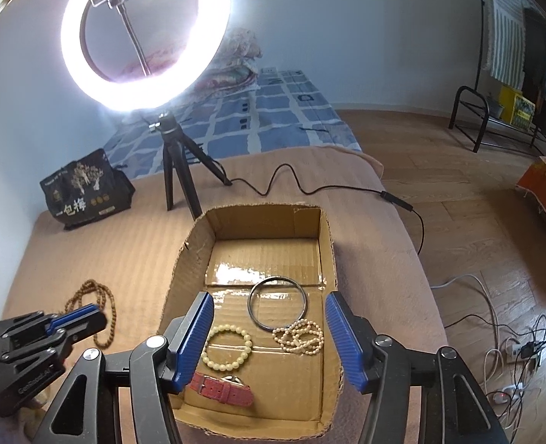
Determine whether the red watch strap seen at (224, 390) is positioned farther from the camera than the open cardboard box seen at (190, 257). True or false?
false
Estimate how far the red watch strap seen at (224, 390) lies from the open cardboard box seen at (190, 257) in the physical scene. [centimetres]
I get 17.1 centimetres.
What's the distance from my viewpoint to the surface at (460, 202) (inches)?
The surface at (460, 202) sits about 30.8 inches away.
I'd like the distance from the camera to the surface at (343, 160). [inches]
The camera is 18.4 inches from the surface at (343, 160).
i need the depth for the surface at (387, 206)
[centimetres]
That's 37.9 centimetres.
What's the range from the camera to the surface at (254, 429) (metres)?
About 0.150 metres from the camera.
